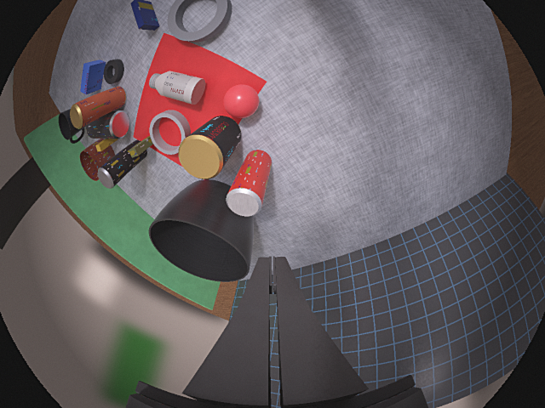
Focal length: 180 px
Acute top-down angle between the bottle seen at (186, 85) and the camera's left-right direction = 24 degrees
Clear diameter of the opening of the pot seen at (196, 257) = 23 cm
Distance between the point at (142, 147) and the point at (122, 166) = 6 cm
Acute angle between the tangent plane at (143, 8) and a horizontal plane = 89 degrees
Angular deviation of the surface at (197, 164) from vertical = 90 degrees
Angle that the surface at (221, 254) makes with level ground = 82 degrees
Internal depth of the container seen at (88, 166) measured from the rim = 7 cm
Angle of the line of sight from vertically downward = 42 degrees
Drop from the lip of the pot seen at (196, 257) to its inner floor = 14 cm
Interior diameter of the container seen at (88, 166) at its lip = 10 cm
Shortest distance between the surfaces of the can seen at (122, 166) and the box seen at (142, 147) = 2 cm
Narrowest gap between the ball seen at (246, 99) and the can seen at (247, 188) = 7 cm
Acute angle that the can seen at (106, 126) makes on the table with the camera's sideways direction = 9 degrees
